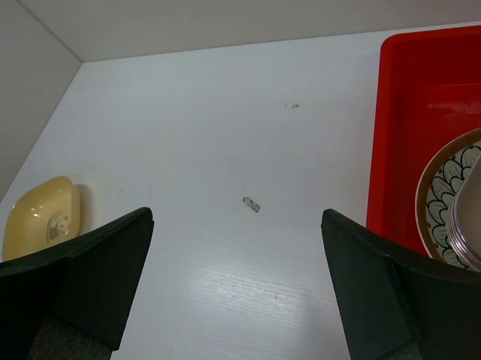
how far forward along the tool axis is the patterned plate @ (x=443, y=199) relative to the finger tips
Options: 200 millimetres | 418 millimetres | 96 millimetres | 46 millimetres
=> 96 millimetres
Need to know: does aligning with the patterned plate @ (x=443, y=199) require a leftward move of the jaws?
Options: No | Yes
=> No
